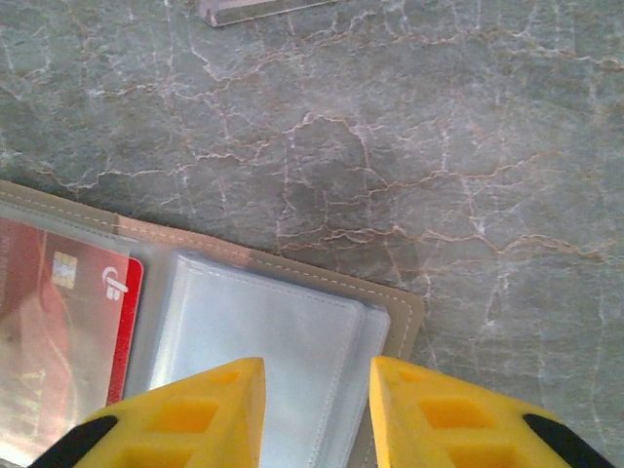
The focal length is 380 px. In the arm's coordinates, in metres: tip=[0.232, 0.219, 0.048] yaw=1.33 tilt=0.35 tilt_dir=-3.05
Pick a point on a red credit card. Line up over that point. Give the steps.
Red credit card: pixel (70, 292)
Where the gripper would land: (327, 330)
Error right in the picture ≈ -0.082 m
Error up in the picture ≈ 0.013 m
Picture right, in the arm's axes = (cos(yaw), sin(yaw)) = (cos(1.33), sin(1.33)) = (0.238, 0.971)
Picture up, in the arm's axes = (-sin(yaw), cos(yaw)) = (-0.971, 0.238)
Move = error right × picture right + error up × picture up = -0.082 × (0.238, 0.971) + 0.013 × (-0.971, 0.238) = (-0.032, -0.077) m
New position = tip + move = (0.232, 0.219) + (-0.032, -0.077) = (0.200, 0.142) m
Length of the move = √((-0.032)² + (-0.077)²) = 0.083 m
Lined up already (within 0.02 m)? 0.083 ≥ 0.02, so no
